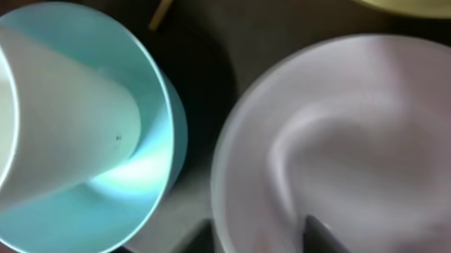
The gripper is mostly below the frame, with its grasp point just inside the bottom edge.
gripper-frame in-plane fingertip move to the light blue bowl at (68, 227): left: 0.102 metres / down: 0.031 metres
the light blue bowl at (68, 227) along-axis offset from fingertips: 0.040 metres
